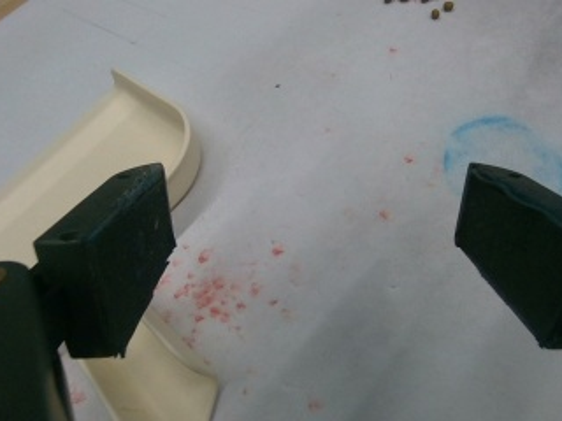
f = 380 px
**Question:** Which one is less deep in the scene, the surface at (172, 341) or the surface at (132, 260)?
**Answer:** The surface at (132, 260).

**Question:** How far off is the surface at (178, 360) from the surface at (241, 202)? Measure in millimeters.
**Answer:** 70 millimeters.

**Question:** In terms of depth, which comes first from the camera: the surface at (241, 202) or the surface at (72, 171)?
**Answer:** The surface at (241, 202).

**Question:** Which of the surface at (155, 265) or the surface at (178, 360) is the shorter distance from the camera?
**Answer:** The surface at (155, 265).

